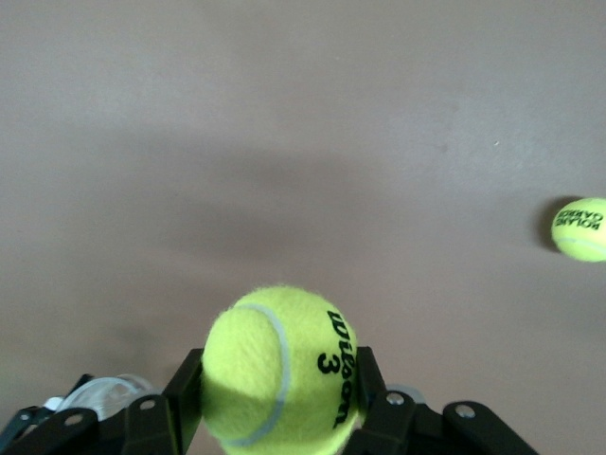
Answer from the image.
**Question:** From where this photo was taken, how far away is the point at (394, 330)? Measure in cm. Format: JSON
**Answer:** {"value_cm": 48.8}

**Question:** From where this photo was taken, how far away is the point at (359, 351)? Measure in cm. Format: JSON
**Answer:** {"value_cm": 14.6}

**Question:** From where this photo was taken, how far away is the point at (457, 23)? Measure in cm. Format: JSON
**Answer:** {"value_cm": 40.4}

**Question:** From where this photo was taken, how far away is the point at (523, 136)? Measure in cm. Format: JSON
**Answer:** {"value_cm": 41.4}

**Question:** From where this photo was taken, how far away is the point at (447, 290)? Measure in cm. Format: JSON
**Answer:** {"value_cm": 46.5}

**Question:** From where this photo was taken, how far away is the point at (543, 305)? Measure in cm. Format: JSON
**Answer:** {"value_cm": 44.7}

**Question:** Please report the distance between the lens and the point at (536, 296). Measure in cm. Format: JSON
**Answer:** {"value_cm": 44.6}

